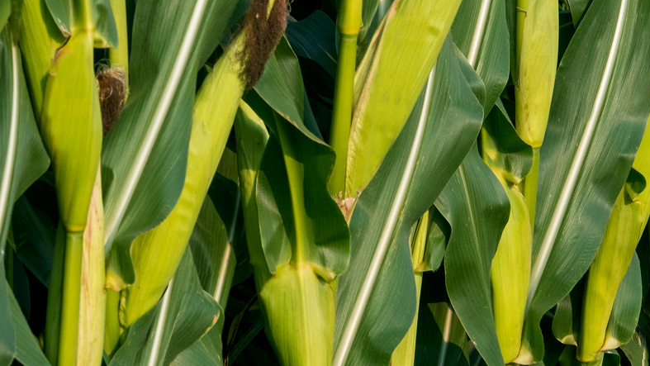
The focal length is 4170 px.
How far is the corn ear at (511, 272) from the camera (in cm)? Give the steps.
Endpoints: (518, 190), (502, 355)
Physical size ≈ 13.6 cm
Apparent size = √((518 − 502)² + (355 − 190)²) = 166 px
Distance from the camera = focal length × physical size ÷ apparent size = 4170 × 13.6 ÷ 166 = 341.6 cm
